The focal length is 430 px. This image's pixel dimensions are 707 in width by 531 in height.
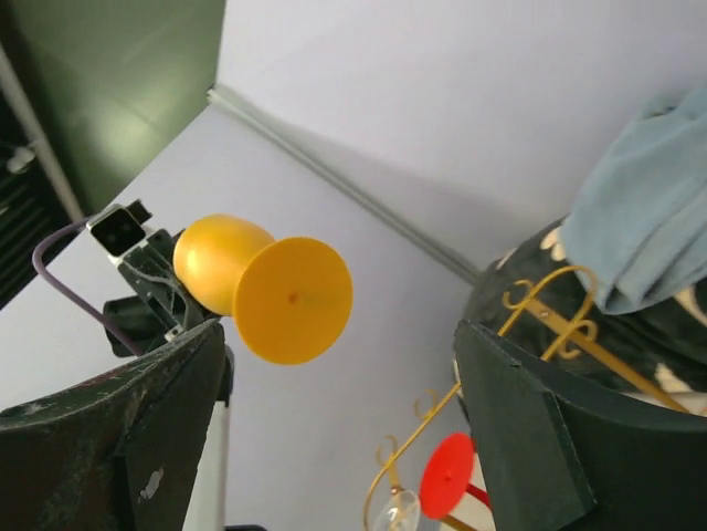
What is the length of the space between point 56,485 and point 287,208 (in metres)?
0.982

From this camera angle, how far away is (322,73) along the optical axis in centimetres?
86.1

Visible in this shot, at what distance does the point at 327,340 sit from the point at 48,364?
2.451 ft

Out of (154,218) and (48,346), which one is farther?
(154,218)

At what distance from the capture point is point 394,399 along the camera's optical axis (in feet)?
3.161

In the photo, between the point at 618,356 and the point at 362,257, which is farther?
the point at 362,257

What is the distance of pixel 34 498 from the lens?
59 mm

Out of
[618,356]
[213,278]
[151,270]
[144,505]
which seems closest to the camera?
[144,505]

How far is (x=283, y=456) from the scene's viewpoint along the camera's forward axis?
0.855m

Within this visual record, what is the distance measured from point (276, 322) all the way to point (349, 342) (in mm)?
747

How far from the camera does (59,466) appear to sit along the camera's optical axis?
0.204 ft

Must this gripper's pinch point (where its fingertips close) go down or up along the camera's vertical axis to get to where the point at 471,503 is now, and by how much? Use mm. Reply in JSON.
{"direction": "down", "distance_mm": 167}

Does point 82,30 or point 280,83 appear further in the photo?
point 82,30

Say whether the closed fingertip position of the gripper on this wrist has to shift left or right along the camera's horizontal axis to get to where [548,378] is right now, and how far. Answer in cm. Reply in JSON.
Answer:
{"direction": "right", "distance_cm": 4.6}

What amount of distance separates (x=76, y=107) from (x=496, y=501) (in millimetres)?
2145

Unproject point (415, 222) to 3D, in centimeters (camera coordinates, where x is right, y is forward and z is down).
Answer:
(15.8, 109.8, -11.7)

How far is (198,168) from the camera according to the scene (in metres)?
0.978

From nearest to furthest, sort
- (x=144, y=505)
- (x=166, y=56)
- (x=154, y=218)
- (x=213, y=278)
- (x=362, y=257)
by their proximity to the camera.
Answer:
(x=144, y=505)
(x=213, y=278)
(x=154, y=218)
(x=362, y=257)
(x=166, y=56)

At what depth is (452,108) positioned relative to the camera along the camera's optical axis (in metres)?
0.789

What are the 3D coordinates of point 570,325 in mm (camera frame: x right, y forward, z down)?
(178, 352, 46)

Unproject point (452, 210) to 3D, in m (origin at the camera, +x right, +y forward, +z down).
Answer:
(0.229, 1.004, -0.135)

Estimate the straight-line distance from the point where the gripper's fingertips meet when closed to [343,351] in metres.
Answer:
0.828

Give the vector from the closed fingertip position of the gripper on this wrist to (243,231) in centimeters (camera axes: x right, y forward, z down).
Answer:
(-7.8, 17.5, -4.8)

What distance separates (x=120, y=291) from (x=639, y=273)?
86.5 cm

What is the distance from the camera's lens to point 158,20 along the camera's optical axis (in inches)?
47.27

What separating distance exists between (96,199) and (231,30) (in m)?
2.053

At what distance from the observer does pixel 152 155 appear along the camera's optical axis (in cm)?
179.9
